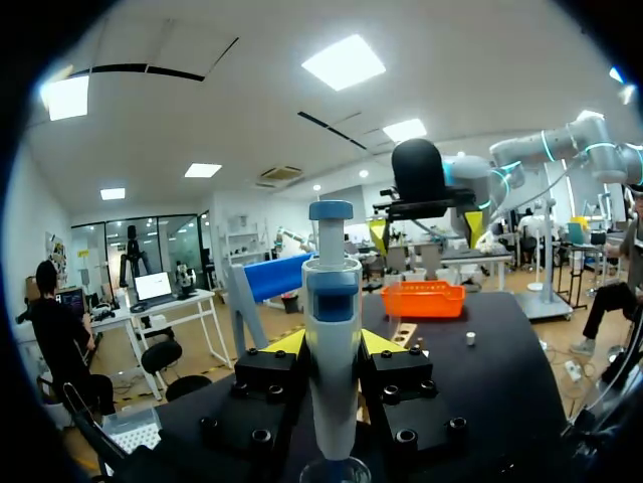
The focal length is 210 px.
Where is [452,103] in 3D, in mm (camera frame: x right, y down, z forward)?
(1593, -1957, 1964)

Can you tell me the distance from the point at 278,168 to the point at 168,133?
242.1 centimetres

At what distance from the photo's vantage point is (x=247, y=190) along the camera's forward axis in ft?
16.36

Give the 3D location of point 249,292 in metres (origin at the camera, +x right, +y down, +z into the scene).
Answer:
(-0.136, 0.067, 0.333)

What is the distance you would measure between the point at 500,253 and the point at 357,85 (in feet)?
7.20

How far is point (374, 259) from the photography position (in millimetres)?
2633

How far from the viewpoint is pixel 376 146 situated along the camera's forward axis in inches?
138.52

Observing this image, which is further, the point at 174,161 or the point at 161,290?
the point at 174,161

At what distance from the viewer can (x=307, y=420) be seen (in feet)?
0.92

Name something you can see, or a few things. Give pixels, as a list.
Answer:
- pipette (332, 332)

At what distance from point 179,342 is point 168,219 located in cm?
389.2

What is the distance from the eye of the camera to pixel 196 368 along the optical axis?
1552 millimetres

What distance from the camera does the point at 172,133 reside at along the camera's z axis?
179.7 centimetres

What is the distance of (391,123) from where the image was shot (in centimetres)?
265.4

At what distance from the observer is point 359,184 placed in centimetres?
585.2

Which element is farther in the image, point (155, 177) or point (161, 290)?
point (155, 177)

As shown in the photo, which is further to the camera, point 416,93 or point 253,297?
point 416,93

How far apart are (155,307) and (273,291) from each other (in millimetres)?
1513
